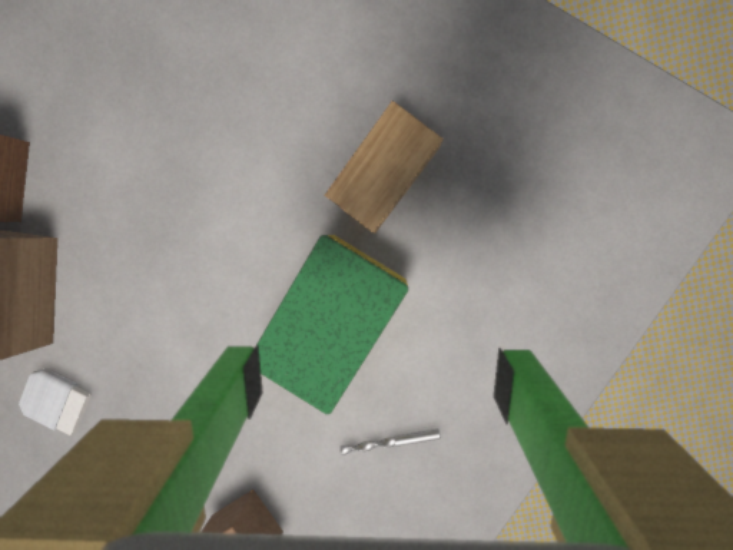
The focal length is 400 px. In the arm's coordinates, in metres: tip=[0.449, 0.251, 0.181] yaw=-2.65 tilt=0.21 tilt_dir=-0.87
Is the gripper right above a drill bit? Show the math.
Drill bit: at (392, 441)
Where the gripper would land: (384, 318)
Error right in the picture ~ 0.006 m
Error up in the picture ~ -0.087 m
Picture right, in the arm's axes = (cos(yaw), sin(yaw)) = (cos(-2.65), sin(-2.65)) = (-0.882, -0.472)
Picture up, in the arm's axes = (-sin(yaw), cos(yaw)) = (0.472, -0.882)
Move = error right * picture right + error up * picture up = 0.006 * (-0.882, -0.472) + (-0.087) * (0.472, -0.882) = (-0.046, 0.074) m
Target = tip + move = (0.449, 0.251) + (-0.046, 0.074) = (0.403, 0.325) m
Length of the move = sqrt((-0.046)**2 + 0.074**2) = 0.087 m
Lined up (within 0.02 m)? 0.087 >= 0.02, so no
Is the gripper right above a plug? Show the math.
Plug: at (53, 401)
Where the gripper would land: (384, 318)
Error right in the picture ~ -0.222 m
Error up in the picture ~ -0.066 m
Picture right, in the arm's axes = (cos(yaw), sin(yaw)) = (cos(-2.65), sin(-2.65)) = (-0.882, -0.472)
Picture up, in the arm's axes = (-sin(yaw), cos(yaw)) = (0.472, -0.882)
Move = error right * picture right + error up * picture up = -0.222 * (-0.882, -0.472) + (-0.066) * (0.472, -0.882) = (0.165, 0.163) m
Target = tip + move = (0.449, 0.251) + (0.165, 0.163) = (0.614, 0.414) m
Length of the move = sqrt(0.165**2 + 0.163**2) = 0.232 m
Lined up (within 0.02 m)? 0.232 >= 0.02, so no
